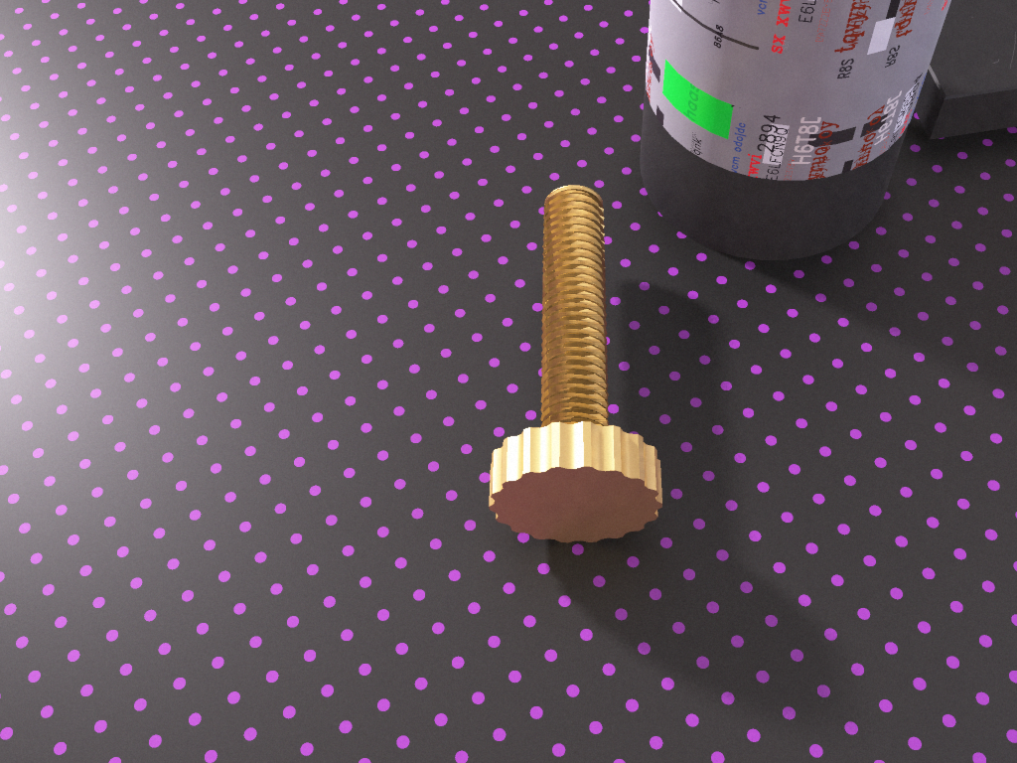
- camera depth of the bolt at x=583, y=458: 302 mm
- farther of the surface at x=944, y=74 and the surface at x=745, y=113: The surface at x=944, y=74
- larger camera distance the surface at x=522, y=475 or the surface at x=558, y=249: The surface at x=558, y=249
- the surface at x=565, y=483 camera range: 309 mm
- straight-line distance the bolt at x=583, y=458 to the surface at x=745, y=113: 118 mm
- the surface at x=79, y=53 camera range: 465 mm
